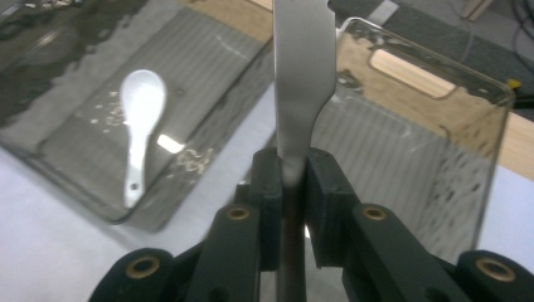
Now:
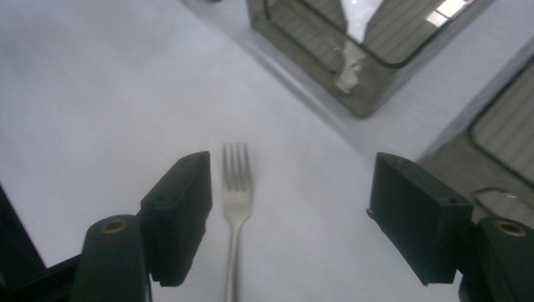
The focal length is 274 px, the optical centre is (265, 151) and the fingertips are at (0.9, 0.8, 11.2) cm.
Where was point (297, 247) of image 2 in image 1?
out of view
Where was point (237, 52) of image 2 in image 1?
[22, 185]
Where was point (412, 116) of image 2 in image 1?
[203, 217]
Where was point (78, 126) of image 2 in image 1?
out of view
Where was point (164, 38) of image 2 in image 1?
out of view
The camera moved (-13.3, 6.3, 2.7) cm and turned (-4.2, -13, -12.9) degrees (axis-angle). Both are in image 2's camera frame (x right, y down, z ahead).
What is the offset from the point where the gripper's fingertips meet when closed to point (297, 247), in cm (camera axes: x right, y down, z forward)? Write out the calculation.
In image 1: out of view, so can't triangulate
Depth ≈ 20.5 cm
Right of the camera = (x - centre x) × depth / focal length = (297 - 265) × 20.5 / 274 = 2.4 cm
Down from the camera = (y - centre y) × depth / focal length = (247 - 151) × 20.5 / 274 = 7.2 cm
Offset = (right, down, depth) - fingertips = (2.4, 7.2, 20.5) - (0.9, 0.8, 11.2) = (1.5, 6.4, 9.3) cm
Between the fingers? no
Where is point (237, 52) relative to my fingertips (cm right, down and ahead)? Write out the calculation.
In image 1: (22, 185)
Lens distortion: small
Corrected for the turn = (22, 185) rotated by (4.2, 13, 12.9) degrees = (116, 121)
Disparity in x = 116 - 237 = -121 px
Pixels from centre = 116 - 265 = -149 px
Depth = (focal length × move right - pixels from centre × move ahead) / disparity = (274 × (-13.3) - (-149) × 2.7) / (-121) = (-3644.2 - (-402.3)) / (-121) = -3241.9 / (-121) = 26.8 cm
Right of the camera = (x - centre x) × depth / focal length = (237 - 265) × 26.8 / 274 = -2.7 cm
Down from the camera = (y - centre y) × depth / focal length = (52 - 151) × 26.8 / 274 = -9.7 cm
Offset = (right, down, depth) - fingertips = (-2.7, -9.7, 26.8) - (0.9, 0.8, 11.2) = (-3.6, -10.5, 15.6) cm
Between the fingers? no
